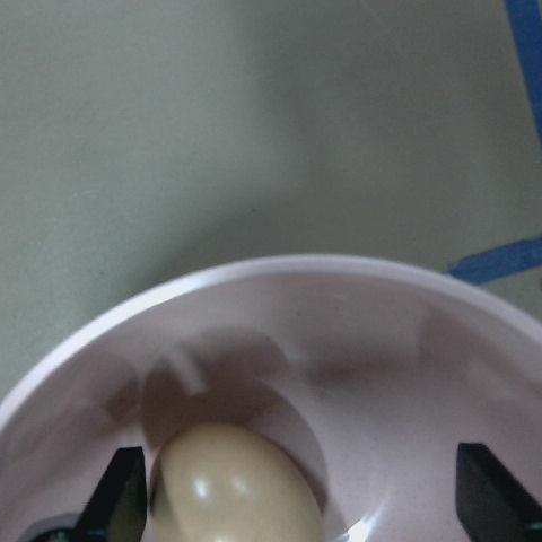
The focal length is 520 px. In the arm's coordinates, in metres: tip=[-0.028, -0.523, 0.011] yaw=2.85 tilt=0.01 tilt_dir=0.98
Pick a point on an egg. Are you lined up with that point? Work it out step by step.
Egg: pixel (237, 484)
Going straight down, the gripper lands at: (296, 460)
Gap right in the picture ~ -0.017 m
Gap up in the picture ~ 0.003 m
Picture right, in the arm's axes = (cos(yaw), sin(yaw)) = (cos(2.85), sin(2.85)) = (-0.958, 0.287)
Picture up, in the arm's axes = (-sin(yaw), cos(yaw)) = (-0.287, -0.958)
Move = gap right * picture right + gap up * picture up = -0.017 * (-0.958, 0.287) + 0.003 * (-0.287, -0.958) = (0.015, -0.008) m
Target = tip + move = (-0.028, -0.523) + (0.015, -0.008) = (-0.013, -0.531) m
Distance to move = sqrt(0.015**2 + (-0.008)**2) = 0.017 m
Lined up (within 0.02 m)? 0.017 < 0.02, so yes
